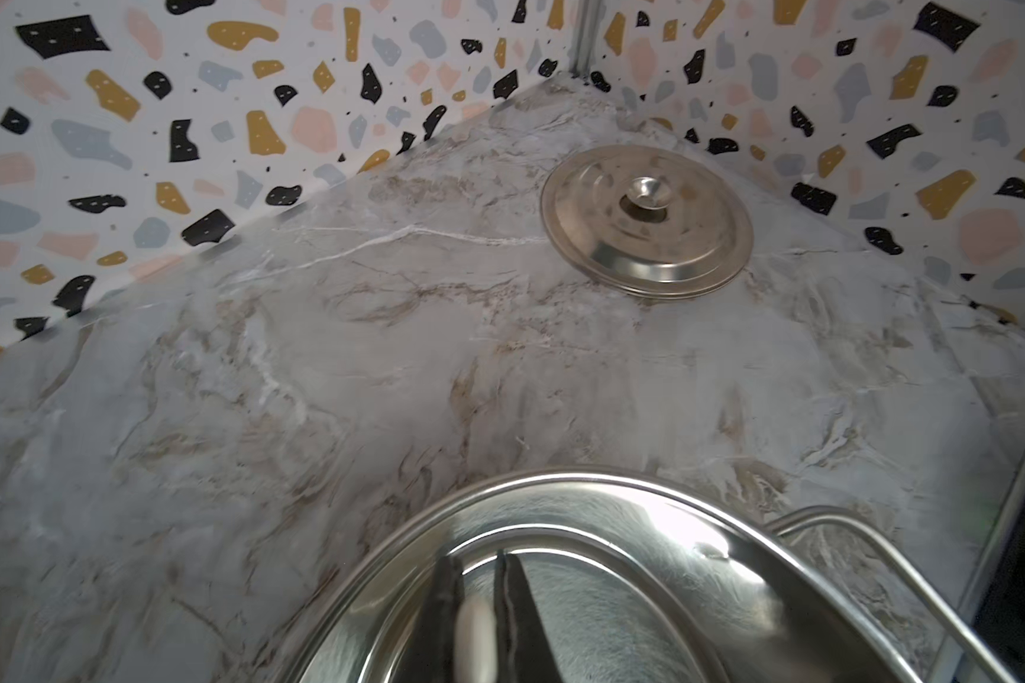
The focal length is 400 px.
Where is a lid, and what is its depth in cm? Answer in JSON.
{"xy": [643, 219], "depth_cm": 48.3}
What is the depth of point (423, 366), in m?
0.396
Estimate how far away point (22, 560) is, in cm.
30.9
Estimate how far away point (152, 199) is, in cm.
42.8
